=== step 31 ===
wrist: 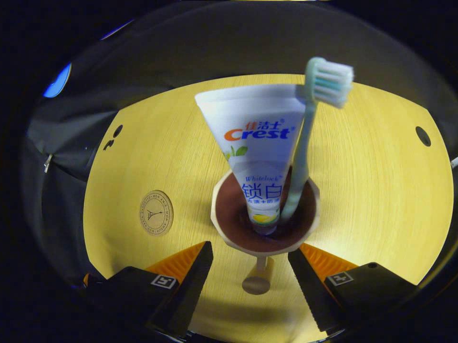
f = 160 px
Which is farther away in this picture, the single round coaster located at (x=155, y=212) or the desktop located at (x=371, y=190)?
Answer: the single round coaster
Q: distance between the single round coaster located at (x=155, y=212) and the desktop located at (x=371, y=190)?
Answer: approx. 34.4 cm
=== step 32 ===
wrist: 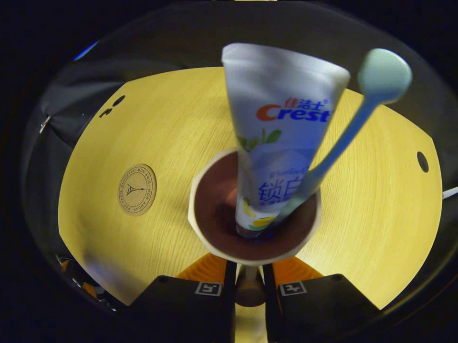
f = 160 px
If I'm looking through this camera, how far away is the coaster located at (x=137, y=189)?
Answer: approx. 21.3 cm
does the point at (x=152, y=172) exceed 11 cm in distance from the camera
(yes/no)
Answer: yes
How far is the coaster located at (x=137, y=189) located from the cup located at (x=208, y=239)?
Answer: approx. 19.1 cm
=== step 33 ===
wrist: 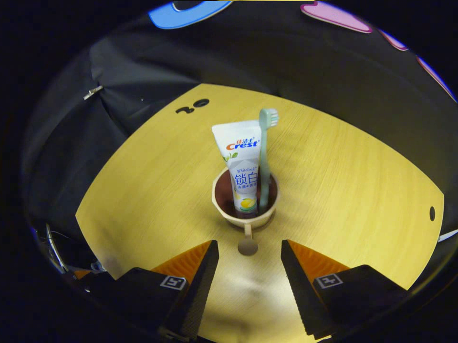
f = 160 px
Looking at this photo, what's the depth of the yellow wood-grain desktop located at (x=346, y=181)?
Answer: approx. 24.5 cm
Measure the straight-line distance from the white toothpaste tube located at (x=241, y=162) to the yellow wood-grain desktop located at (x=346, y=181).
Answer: approx. 25.2 cm
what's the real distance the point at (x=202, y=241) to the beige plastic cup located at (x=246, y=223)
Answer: approx. 14.1 cm
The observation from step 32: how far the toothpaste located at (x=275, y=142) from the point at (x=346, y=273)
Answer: approx. 22.2 cm
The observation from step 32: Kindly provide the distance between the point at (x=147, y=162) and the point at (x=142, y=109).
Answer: approx. 17.5 cm
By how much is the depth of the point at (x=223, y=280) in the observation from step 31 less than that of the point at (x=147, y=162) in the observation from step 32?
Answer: 5.8 cm
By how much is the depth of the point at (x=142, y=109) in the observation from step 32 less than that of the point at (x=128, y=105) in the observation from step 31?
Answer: 16.4 cm
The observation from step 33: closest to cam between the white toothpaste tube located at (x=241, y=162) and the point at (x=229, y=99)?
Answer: the white toothpaste tube located at (x=241, y=162)
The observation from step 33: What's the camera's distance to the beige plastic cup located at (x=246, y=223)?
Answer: approx. 15.2 cm
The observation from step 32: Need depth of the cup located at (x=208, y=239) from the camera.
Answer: approx. 7.8 cm
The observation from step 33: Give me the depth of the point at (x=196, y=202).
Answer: approx. 28.8 cm
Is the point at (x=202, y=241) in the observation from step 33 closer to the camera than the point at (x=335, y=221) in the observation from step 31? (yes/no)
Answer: no
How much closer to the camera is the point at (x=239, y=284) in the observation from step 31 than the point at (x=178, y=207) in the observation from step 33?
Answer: 12.9 cm
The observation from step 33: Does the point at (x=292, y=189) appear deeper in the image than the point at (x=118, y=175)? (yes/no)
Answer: no
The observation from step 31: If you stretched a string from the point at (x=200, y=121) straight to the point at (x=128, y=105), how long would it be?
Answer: approx. 43.2 cm
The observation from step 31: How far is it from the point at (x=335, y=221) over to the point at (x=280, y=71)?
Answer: approx. 32.9 cm
